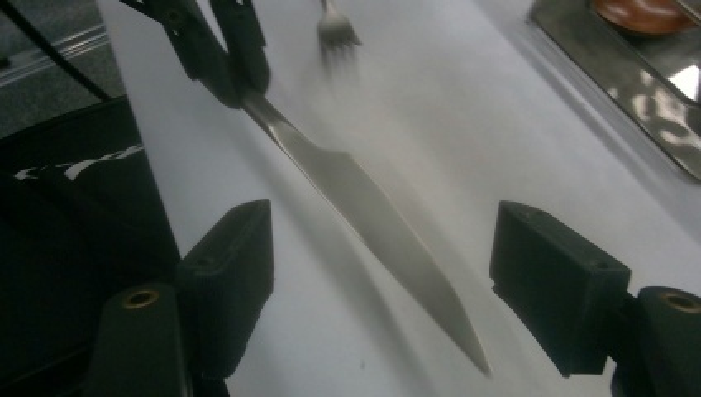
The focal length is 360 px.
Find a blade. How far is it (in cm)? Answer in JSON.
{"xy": [336, 176], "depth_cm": 20.4}
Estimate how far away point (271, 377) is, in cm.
16.8
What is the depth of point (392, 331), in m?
0.174
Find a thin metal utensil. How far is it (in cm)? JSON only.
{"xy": [336, 33], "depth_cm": 24.1}
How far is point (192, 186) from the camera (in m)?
0.206
